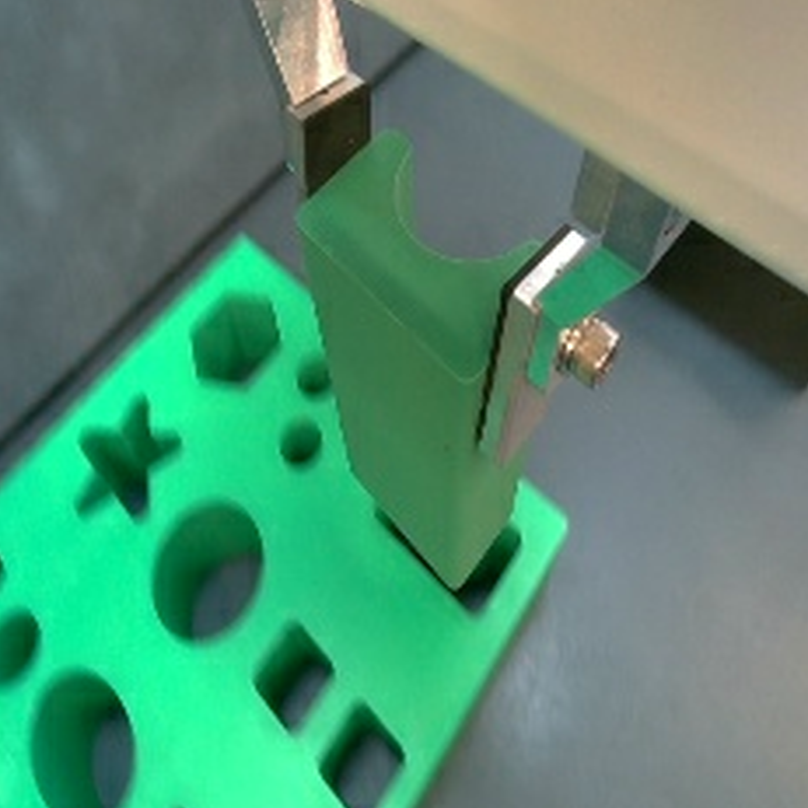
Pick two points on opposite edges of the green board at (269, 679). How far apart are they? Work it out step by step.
Real size ≈ 23.4 cm
Edge pixels: (23, 463), (415, 807)
Size in pixels = √((415 − 23)² + (807 − 463)²) = 522 px
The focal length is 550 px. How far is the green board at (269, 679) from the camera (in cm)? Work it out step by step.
Distance from the camera = focal length × real size / size in pixels = 550 × 23.4 / 522 = 24.7 cm
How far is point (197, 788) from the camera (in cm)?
21.8
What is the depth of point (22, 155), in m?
0.340
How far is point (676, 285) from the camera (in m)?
0.348
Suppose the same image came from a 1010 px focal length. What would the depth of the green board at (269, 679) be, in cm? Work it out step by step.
Distance from the camera = focal length × real size / size in pixels = 1010 × 23.4 / 522 = 45.3 cm
